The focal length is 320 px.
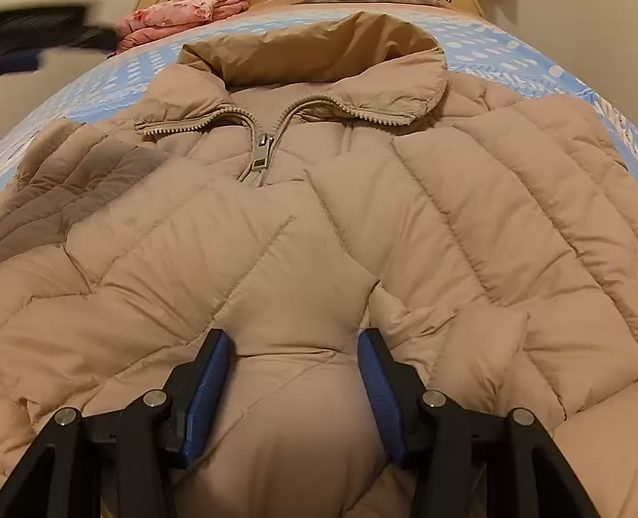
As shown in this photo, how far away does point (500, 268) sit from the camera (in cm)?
10.6

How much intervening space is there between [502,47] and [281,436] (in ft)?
2.246

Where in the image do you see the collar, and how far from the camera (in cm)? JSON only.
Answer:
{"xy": [319, 52], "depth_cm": 24.7}

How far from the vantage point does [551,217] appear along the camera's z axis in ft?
0.365

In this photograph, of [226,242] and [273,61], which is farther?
[273,61]

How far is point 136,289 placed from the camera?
111mm

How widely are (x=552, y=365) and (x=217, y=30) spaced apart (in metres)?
0.979

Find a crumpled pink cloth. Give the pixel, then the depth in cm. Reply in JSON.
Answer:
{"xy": [185, 13], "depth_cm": 81.0}

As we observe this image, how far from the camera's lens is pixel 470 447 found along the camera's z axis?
5.6cm

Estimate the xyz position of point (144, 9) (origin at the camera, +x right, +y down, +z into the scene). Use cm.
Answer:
(-65.2, -98.1, 79.9)

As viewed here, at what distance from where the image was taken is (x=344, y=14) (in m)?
0.664

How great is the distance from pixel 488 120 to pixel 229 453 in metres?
0.201

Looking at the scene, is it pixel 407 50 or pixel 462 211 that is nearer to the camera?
pixel 462 211

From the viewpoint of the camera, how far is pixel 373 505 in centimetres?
6.9

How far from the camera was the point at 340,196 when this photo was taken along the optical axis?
0.136 metres

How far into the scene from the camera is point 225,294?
0.370ft

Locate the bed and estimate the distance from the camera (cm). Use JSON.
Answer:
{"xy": [519, 52], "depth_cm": 41.8}

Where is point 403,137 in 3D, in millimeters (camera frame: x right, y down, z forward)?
(47, -65, 159)

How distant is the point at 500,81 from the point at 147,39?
48.08 inches

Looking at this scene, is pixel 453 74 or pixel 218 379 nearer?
pixel 218 379

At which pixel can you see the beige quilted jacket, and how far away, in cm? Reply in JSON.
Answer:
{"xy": [468, 210], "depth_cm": 12.2}
